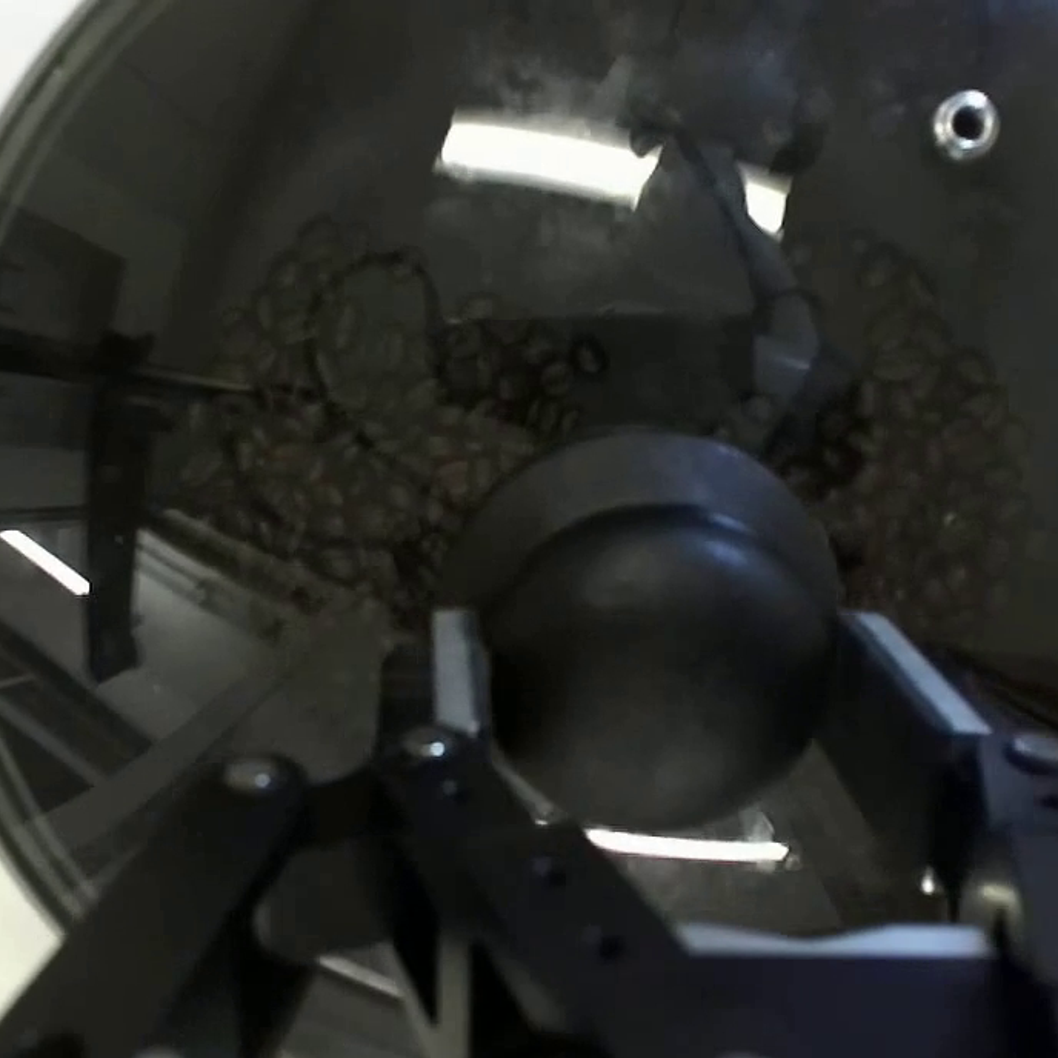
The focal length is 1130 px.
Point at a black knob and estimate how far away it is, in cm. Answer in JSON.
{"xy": [666, 660], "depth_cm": 15.4}
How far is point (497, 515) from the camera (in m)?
0.171
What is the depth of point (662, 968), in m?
0.086
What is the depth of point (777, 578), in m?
0.155
